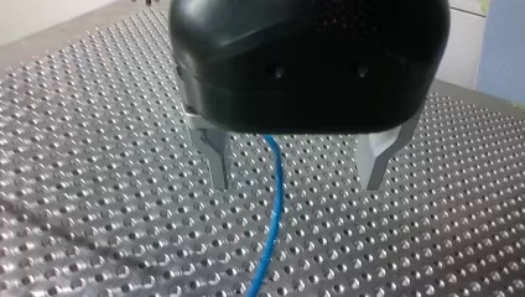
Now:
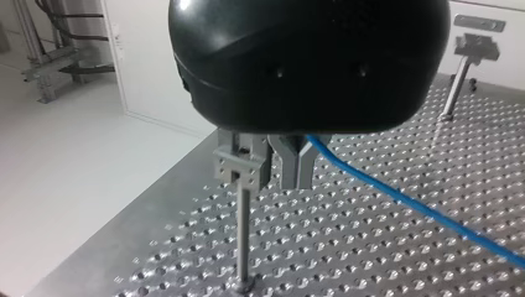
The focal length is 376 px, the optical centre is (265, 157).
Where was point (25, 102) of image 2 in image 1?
out of view
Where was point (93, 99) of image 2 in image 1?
out of view
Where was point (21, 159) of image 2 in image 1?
out of view
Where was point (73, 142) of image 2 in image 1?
out of view
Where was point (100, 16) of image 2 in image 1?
out of view
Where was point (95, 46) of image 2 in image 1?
out of view
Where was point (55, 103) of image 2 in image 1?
out of view
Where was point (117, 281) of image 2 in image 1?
out of view
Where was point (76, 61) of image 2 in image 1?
out of view
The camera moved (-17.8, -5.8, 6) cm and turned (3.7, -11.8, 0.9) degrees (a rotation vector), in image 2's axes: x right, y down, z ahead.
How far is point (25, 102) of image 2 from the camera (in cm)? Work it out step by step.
In image 1: out of view, so can't triangulate
Depth: about 184.8 cm
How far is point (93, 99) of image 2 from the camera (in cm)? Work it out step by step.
In image 1: out of view, so can't triangulate
Depth: about 190.8 cm
